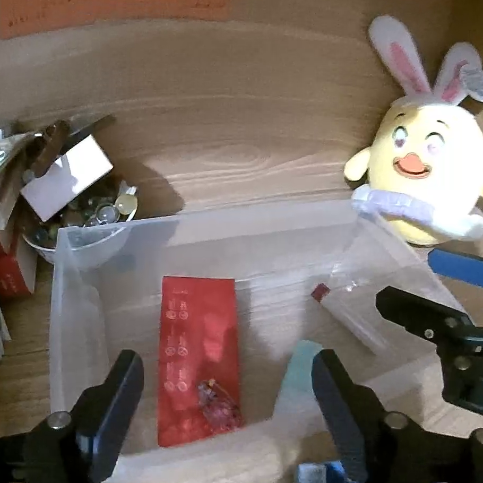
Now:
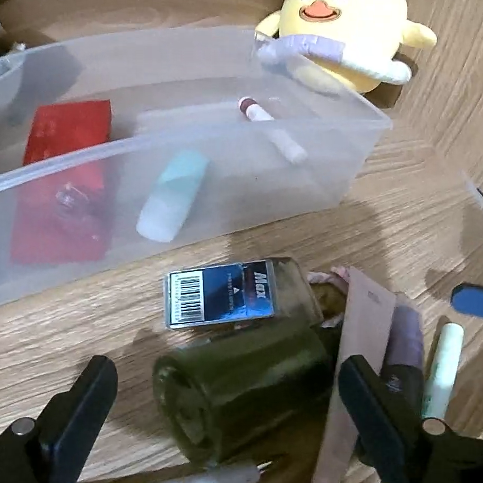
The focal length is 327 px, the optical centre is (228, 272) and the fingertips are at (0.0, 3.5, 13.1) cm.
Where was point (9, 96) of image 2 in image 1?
[121, 244]
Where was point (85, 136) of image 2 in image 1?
[216, 325]
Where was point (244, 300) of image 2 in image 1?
out of view
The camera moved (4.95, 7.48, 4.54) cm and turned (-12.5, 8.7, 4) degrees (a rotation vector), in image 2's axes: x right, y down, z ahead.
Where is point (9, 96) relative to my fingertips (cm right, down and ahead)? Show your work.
Match in image 1: (121, 244)
Lens distortion: too large to triangulate
Depth ~ 17.2 cm
Right of the camera ~ -16.0 cm
Down from the camera ~ -12.8 cm
From the fingertips = (right, down, depth) - fingertips = (-16.0, -12.8, 17.2) - (0.0, 3.5, 13.1) = (-16.0, -16.3, 4.1) cm
Is that point where the fingertips would close? no
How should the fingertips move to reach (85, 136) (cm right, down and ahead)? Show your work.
Match in image 1: (216, 325)
Lens distortion: too large to triangulate
Depth ~ 18.0 cm
Right of the camera ~ -9.0 cm
Down from the camera ~ -8.6 cm
From the fingertips = (right, down, depth) - fingertips = (-9.0, -8.6, 18.0) - (0.0, 3.5, 13.1) = (-9.0, -12.1, 4.9) cm
Is that point where the fingertips would close? no
